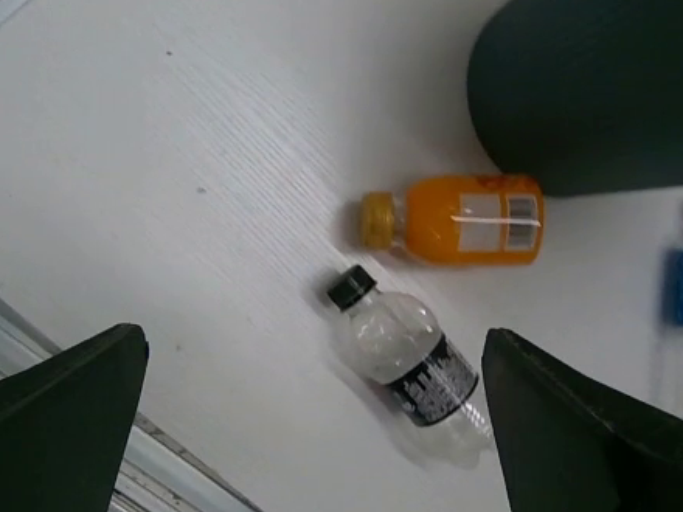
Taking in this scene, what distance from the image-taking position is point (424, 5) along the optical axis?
0.46m

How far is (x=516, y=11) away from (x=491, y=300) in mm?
205

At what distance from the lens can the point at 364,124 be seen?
0.44 meters

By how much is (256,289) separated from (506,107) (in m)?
0.21

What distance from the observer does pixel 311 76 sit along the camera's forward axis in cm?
42.7

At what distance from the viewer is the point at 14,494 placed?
0.09 metres

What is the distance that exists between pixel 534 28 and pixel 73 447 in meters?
0.36

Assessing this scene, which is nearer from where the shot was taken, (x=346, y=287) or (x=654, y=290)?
(x=346, y=287)

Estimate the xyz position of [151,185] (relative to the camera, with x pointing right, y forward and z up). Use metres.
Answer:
(-0.122, 0.391, 0.045)

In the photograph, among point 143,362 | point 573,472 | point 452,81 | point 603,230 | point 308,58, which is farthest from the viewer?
point 603,230

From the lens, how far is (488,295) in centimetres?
46.6

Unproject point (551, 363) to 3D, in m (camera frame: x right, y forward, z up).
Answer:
(0.040, 0.116, -0.021)

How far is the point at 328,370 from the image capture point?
423mm

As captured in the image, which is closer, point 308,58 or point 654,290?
point 308,58

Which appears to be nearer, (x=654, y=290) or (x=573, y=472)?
(x=573, y=472)

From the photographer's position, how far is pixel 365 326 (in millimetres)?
396

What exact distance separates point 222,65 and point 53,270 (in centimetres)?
17.2

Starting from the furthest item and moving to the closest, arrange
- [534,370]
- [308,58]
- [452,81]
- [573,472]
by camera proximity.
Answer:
[452,81], [308,58], [534,370], [573,472]

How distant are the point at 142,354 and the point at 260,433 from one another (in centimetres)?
27.1

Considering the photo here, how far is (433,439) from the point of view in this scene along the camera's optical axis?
404 mm

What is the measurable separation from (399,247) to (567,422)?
0.35 metres

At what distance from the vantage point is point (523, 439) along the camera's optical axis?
11.8 centimetres

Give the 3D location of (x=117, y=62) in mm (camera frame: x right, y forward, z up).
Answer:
(-143, 387, 123)
